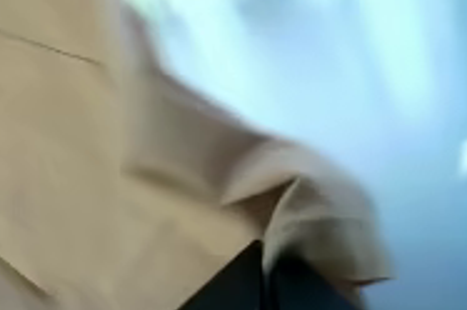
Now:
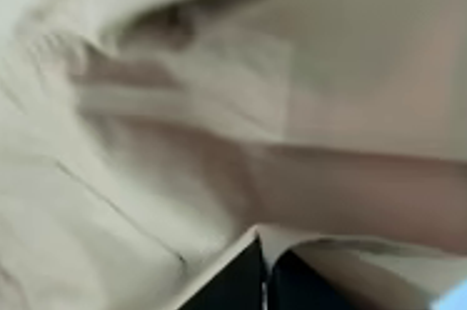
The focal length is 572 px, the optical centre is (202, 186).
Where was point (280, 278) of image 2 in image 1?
on the gripper
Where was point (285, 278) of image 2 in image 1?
on the gripper
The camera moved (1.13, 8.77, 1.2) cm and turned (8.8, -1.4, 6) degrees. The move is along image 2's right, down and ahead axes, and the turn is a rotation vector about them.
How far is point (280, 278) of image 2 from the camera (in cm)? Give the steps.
Match in image 1: it moves with the camera, so can't triangulate
Depth: about 13.7 cm
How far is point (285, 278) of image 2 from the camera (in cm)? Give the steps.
Match in image 1: it moves with the camera, so can't triangulate
Depth: about 13.6 cm
